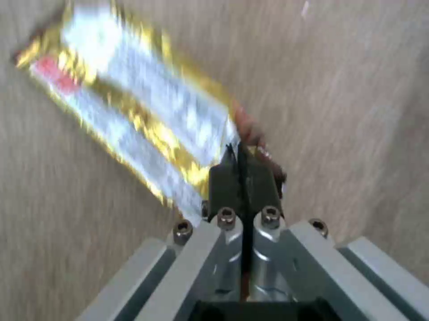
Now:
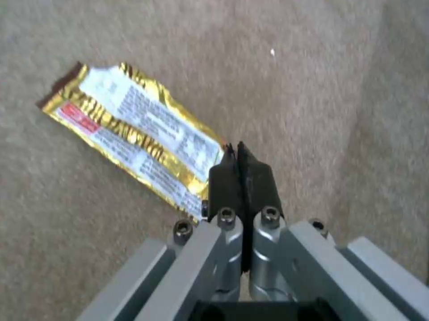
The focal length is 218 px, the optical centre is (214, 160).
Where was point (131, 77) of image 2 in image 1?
[124, 24]
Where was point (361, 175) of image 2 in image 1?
[411, 172]
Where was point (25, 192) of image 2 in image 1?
out of view
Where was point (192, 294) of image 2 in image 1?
on the gripper
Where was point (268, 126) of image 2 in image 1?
[296, 101]
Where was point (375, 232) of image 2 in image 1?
[426, 246]
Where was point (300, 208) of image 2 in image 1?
[331, 208]
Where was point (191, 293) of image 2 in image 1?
on the gripper
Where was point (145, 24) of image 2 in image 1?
out of view
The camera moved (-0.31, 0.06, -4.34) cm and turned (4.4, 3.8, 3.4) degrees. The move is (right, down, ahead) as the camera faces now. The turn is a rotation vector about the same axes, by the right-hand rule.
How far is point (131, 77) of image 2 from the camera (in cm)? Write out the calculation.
In image 1: (124, 24)
Lens distortion: small, but non-square pixels can throw off triangulation
Depth by eye ≈ 21.2 cm
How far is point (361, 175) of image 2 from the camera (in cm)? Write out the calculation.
In image 1: (411, 172)
Lens distortion: small
Corrected for the turn = (411, 172) rotated by (-4.4, -3.8, -3.4) degrees = (388, 177)
Disparity in x = 388 - 361 = 27 px
Pixels from centre = 388 - 214 = 174 px
Depth = (focal length · move right - pixels from centre · move ahead) / disparity = (218 · (-0.31) - 174 · (-4.34)) / 27 = (-67.58 - (-755.16)) / 27 = 687.58 / 27 = 25.5 cm
